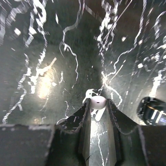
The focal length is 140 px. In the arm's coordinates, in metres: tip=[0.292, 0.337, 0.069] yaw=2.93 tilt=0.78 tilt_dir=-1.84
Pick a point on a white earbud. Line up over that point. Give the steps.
White earbud: pixel (98, 102)
Spot straight below the gripper: (99, 102)
Offset right in the picture ≈ -0.001 m
Offset up in the picture ≈ 0.002 m
Picture right, in the arm's axes = (cos(yaw), sin(yaw)) = (cos(2.93), sin(2.93)) = (-0.978, 0.210)
Picture up, in the arm's axes = (-sin(yaw), cos(yaw)) = (-0.210, -0.978)
Move = offset right × picture right + offset up × picture up = -0.001 × (-0.978, 0.210) + 0.002 × (-0.210, -0.978) = (0.001, -0.002) m
Goal = tip + move = (0.292, 0.337) + (0.001, -0.002) = (0.293, 0.335) m
Length of the move = √(0.001² + (-0.002)²) = 0.002 m
Lined up before the move (within 0.02 m)? 0.002 < 0.02, so yes
